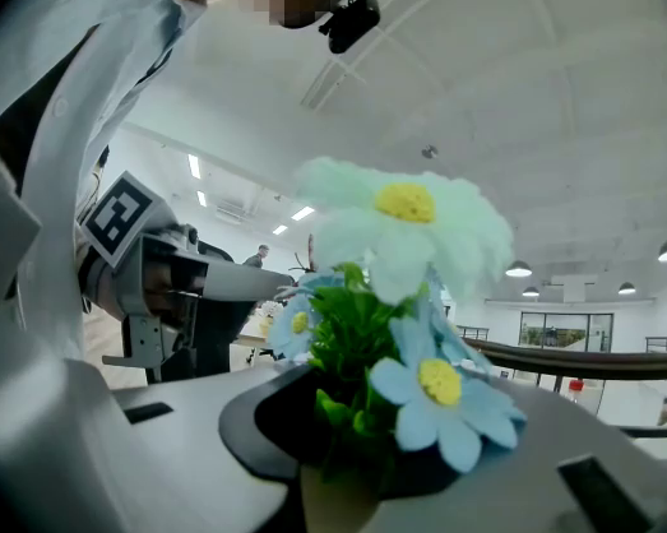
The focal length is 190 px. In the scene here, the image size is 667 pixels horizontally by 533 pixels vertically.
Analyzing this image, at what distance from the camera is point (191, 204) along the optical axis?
6.005 meters

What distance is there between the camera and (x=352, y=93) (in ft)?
6.239

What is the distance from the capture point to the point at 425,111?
1850mm

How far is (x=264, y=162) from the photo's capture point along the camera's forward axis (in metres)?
2.027

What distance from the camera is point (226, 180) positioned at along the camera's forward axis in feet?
15.976

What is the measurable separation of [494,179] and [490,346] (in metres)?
3.344

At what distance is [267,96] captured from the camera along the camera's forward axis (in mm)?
1907

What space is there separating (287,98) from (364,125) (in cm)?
112.7

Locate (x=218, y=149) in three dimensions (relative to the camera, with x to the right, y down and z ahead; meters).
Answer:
(-1.301, -1.259, 1.788)

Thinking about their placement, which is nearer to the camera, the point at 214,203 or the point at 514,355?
the point at 514,355

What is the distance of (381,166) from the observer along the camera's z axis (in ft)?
8.839

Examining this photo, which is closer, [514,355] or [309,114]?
[514,355]

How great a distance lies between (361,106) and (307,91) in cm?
72.5

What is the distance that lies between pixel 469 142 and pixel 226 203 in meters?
7.021

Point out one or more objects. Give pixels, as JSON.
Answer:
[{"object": "pot", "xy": [333, 513]}]

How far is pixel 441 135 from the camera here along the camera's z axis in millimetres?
2101

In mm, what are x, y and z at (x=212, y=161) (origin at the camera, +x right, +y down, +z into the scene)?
(-1417, -1174, 1873)

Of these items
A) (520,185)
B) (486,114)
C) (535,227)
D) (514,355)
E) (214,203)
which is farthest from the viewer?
(214,203)
